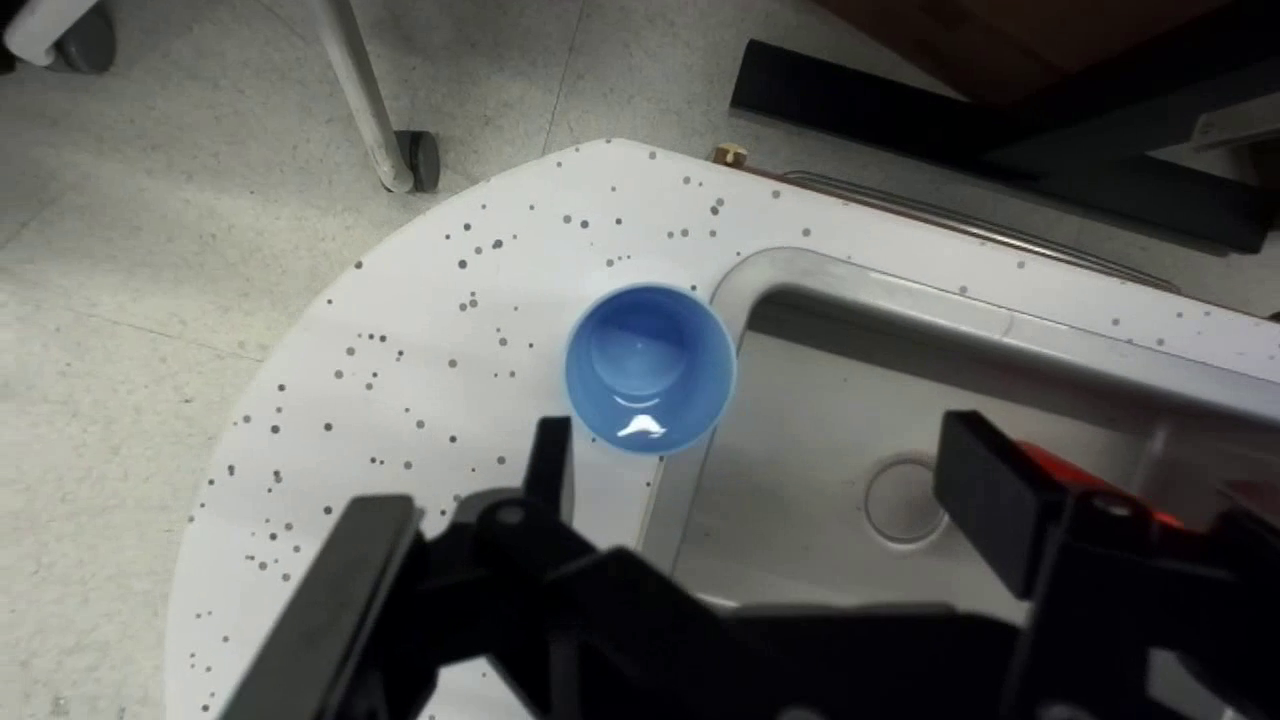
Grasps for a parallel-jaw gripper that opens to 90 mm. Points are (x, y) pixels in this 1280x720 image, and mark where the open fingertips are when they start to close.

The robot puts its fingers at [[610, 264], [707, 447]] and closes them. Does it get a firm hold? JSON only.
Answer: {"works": true}

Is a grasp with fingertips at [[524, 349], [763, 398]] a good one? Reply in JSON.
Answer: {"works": true}

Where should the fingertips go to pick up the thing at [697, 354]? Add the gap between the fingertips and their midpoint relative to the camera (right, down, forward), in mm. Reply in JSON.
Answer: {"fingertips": [[539, 385], [756, 338]], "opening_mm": 77, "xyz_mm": [3, 1, 255]}

